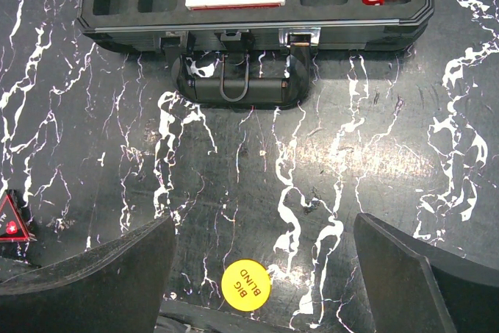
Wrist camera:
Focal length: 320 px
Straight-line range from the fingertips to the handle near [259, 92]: 189 millimeters.
